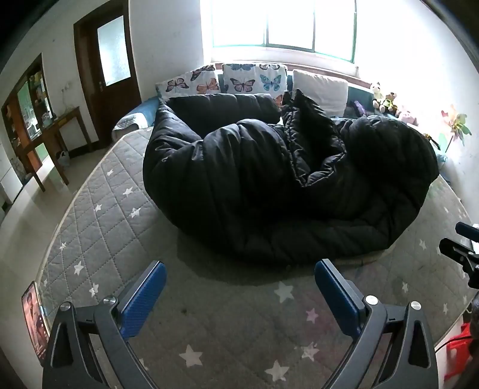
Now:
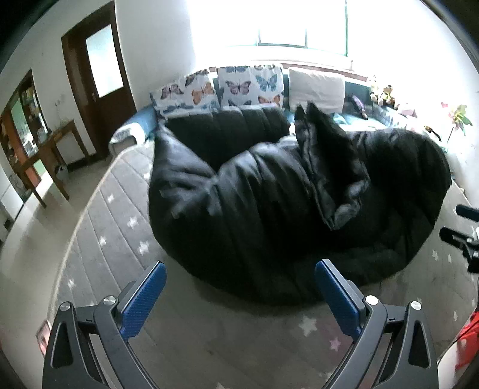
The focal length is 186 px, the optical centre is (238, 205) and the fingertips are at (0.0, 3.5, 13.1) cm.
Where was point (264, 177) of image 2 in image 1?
[243, 138]
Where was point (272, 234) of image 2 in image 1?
[248, 188]
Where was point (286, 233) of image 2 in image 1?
[262, 190]
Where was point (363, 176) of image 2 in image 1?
[340, 149]
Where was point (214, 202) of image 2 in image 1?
[198, 153]
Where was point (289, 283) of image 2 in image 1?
[264, 242]
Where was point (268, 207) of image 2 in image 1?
[245, 163]
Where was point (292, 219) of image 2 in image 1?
[267, 176]
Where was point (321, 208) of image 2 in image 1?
[295, 170]
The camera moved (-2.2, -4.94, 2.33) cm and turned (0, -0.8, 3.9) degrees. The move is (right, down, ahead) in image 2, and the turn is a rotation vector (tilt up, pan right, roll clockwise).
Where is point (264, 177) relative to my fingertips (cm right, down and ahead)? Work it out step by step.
Match in image 1: (243, 138)
Lens distortion: too large to triangulate
Depth by eye ≈ 17.7 cm
Right of the camera = (x - centre x) * depth / focal length = (264 - 238) * 17.7 / 186 = 2.5 cm
Down from the camera = (y - centre y) * depth / focal length = (177 - 205) * 17.7 / 186 = -2.7 cm
From the fingertips = (right, down, depth) - fingertips = (2.5, -2.7, 17.7) - (0.0, 3.5, 13.1) = (2.5, -6.2, 4.6) cm
Between the fingers? no
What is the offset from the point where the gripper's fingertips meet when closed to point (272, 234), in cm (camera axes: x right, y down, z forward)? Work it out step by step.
Match in image 1: (248, 188)
Lens distortion: small
With the camera's turn undone = (248, 188) rotated by (0, 0.8, -3.9) degrees = (249, 187)
Shift in y = 187 - 234 = -47 px
Pixels from centre = 187 - 205 = -18 px
Depth = (focal length * move down - pixels from centre * move ahead) / shift = (186 * (-4.94) - (-18) * 2.33) / (-47) = (-918.84 - (-41.94)) / (-47) = -876.9 / (-47) = 18.7 cm
Right of the camera = (x - centre x) * depth / focal length = (272 - 238) * 18.7 / 186 = 3.4 cm
Down from the camera = (y - centre y) * depth / focal length = (234 - 205) * 18.7 / 186 = 2.9 cm
From the fingertips = (right, down, depth) - fingertips = (3.4, 2.9, 18.7) - (0.0, 3.5, 13.1) = (3.4, -0.6, 5.6) cm
Between the fingers? no
